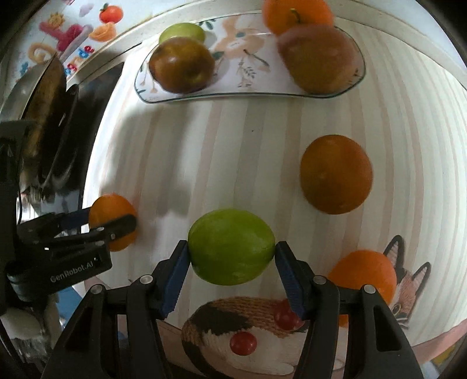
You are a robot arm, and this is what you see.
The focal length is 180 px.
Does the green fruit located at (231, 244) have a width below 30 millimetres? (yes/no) No.
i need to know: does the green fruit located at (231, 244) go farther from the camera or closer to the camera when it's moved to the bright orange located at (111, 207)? Farther.
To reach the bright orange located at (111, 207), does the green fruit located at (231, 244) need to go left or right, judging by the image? Left.
